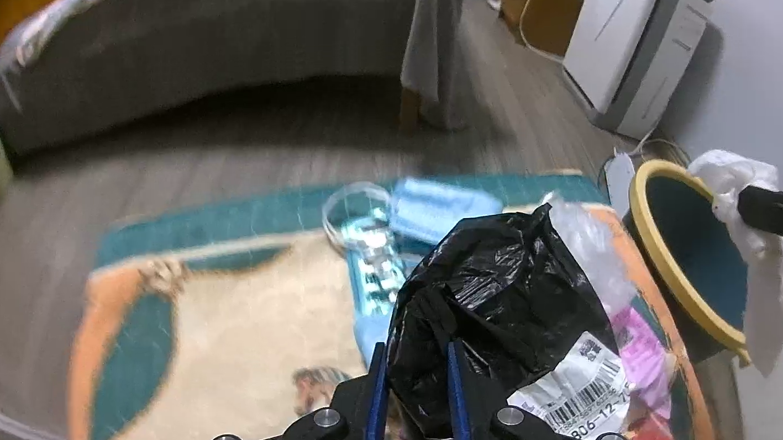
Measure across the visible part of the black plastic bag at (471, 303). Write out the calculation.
Physical size ≈ 7.0 cm
Endpoints: (435, 248), (525, 384)
Apparent size = sqrt((525 - 435)^2 + (384 - 248)^2) = 163 px
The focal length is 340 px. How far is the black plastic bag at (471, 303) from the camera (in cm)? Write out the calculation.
Depth = focal length * physical size / apparent size = 340 * 7.0 / 163 = 14.6 cm
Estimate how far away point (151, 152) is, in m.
0.610
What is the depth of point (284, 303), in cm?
22.0
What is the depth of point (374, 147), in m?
0.674
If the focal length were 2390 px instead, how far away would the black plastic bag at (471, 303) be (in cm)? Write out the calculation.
Depth = focal length * physical size / apparent size = 2390 * 7.0 / 163 = 102.6 cm
